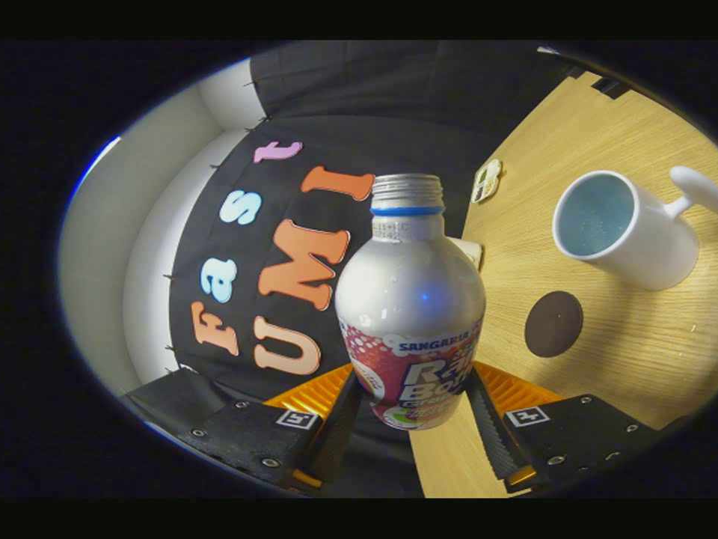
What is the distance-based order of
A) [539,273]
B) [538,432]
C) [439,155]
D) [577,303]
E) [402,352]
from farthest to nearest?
[439,155]
[539,273]
[577,303]
[402,352]
[538,432]

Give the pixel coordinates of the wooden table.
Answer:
(639, 352)

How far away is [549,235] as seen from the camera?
0.727 feet

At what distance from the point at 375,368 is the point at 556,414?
0.256 ft

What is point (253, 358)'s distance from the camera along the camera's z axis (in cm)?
79.5

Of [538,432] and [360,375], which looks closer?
[538,432]

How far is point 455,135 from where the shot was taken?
0.692 m

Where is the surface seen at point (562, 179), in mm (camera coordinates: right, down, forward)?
(238, -133, 201)

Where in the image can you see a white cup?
[624, 228]

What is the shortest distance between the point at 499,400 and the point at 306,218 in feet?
2.601

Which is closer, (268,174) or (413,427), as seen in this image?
(413,427)

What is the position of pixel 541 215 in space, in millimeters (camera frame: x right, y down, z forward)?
(229, -85, 245)

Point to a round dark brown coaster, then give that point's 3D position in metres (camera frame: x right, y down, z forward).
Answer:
[553,323], at (0.183, 0.059, 0.174)

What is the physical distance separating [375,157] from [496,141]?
0.437 metres

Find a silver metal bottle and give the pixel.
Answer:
[410, 299]

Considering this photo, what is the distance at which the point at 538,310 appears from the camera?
0.683 feet

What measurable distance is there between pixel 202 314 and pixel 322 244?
1.930 feet

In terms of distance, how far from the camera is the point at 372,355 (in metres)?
0.095

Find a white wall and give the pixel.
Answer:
(130, 247)

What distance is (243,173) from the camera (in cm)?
82.1

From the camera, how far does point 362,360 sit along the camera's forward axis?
101 mm

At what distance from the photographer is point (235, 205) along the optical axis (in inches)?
32.32
